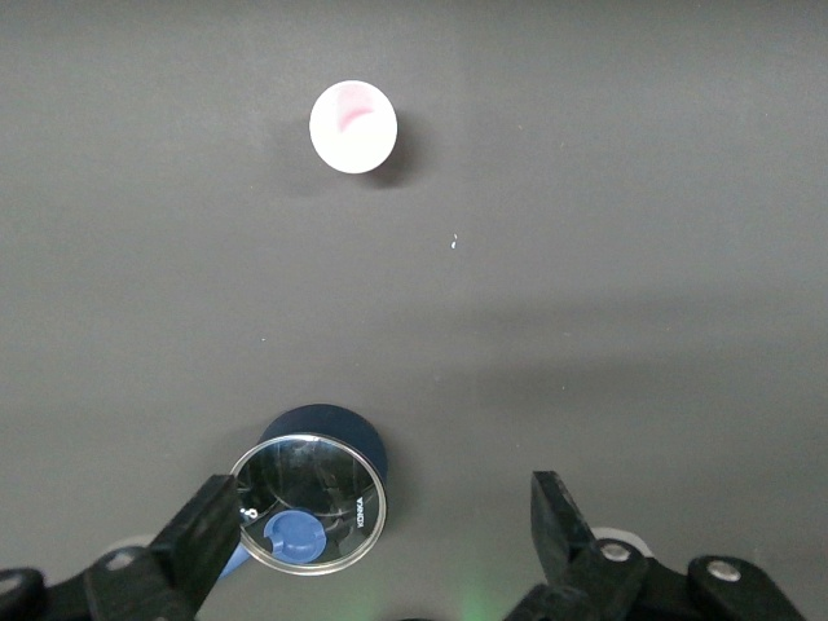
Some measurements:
Along the tool axis, the pale round cup sits beyond the tool tip by 325 millimetres.
The alignment correction needed for the pale round cup in the gripper frame is 52 millimetres to the left and 211 millimetres up.
